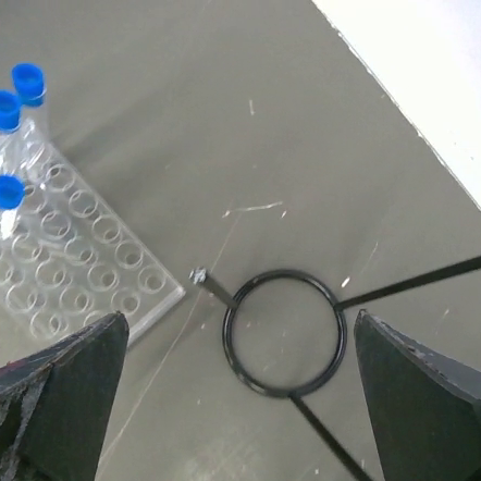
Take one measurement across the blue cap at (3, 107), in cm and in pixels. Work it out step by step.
Real span ≈ 1.7 cm
Opposite edges: (3, 90), (3, 131)
Span in the image = 131 - 90 = 41 px
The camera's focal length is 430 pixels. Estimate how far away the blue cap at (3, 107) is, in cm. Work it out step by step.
Depth = focal length · real span / span in the image = 430 · 1.7 / 41 = 17.8 cm
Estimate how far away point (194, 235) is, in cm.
27.4
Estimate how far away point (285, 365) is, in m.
0.273
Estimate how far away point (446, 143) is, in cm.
31.3
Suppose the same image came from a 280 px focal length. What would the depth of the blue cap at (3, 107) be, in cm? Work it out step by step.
Depth = focal length · real span / span in the image = 280 · 1.7 / 41 = 11.6 cm
